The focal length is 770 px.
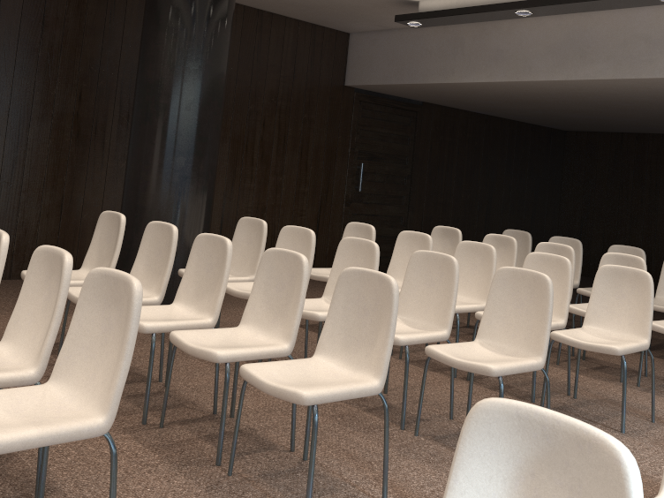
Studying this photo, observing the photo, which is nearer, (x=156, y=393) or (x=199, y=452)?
(x=199, y=452)

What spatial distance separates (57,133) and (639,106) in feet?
21.7

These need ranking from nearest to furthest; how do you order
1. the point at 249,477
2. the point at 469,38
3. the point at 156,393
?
the point at 249,477 < the point at 156,393 < the point at 469,38

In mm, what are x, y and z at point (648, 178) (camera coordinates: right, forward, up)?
(5083, 12658, 1141)

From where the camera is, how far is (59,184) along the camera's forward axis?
7.52m

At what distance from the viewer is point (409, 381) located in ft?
17.5

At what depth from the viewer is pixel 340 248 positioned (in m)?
5.28

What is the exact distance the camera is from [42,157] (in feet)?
24.1

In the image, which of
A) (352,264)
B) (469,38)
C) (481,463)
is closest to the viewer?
(481,463)

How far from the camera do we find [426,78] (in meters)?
8.95

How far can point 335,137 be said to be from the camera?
994 centimetres

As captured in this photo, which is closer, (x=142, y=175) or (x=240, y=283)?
(x=240, y=283)

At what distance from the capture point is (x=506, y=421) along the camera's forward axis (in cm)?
162

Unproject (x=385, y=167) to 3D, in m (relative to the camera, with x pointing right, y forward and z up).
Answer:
(0.74, 10.70, 1.12)

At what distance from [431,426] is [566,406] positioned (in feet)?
3.89

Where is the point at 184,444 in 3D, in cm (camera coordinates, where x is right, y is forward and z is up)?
(-68, 375, -88)

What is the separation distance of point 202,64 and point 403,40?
3567 millimetres

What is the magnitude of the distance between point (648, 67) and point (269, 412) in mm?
4919

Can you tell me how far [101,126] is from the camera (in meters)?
7.71

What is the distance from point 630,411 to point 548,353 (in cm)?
67

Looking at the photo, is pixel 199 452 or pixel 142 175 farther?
pixel 142 175

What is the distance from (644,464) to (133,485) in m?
2.57

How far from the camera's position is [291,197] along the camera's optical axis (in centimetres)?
959
